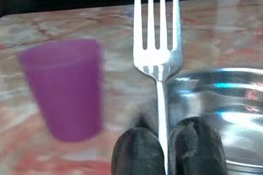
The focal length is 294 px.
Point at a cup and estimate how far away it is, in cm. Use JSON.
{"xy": [64, 87], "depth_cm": 22.9}
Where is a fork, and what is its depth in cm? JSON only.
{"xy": [158, 61], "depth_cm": 13.7}
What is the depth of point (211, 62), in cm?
44.1
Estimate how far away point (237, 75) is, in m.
0.246
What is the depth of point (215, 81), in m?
0.246
